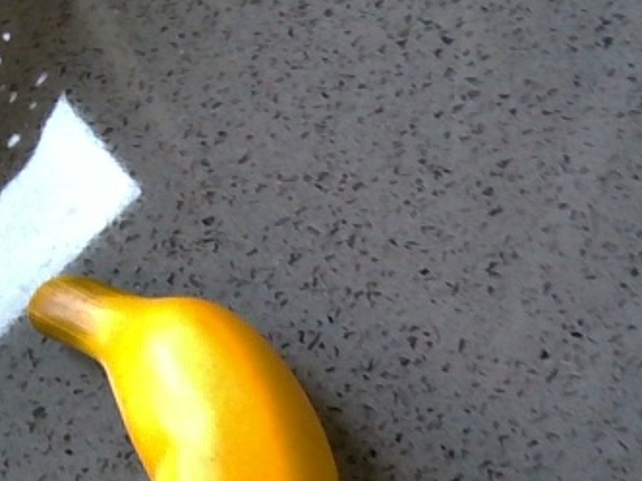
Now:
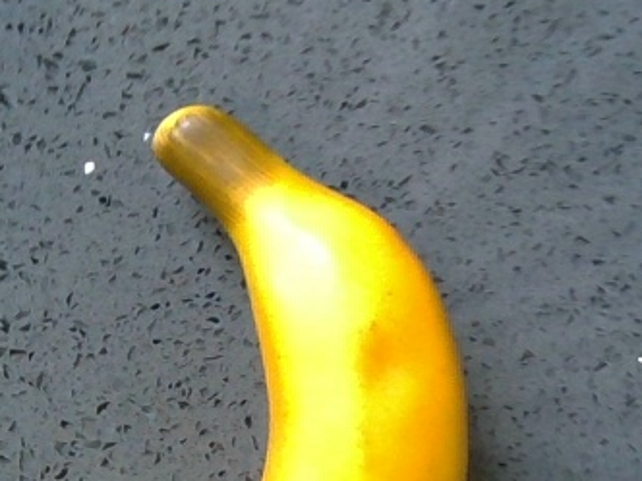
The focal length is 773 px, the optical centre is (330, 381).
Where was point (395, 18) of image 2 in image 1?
out of view
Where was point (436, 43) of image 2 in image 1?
out of view
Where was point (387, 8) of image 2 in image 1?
out of view
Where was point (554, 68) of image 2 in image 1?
out of view
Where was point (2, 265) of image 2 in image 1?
out of view
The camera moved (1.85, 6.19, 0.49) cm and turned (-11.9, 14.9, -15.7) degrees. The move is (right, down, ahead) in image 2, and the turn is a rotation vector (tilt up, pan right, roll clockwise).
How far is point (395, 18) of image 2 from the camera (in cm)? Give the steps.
In image 1: out of view, so can't triangulate
Depth ≈ 17.9 cm
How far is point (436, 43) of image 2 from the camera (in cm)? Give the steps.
In image 1: out of view, so can't triangulate
Depth ≈ 18.0 cm
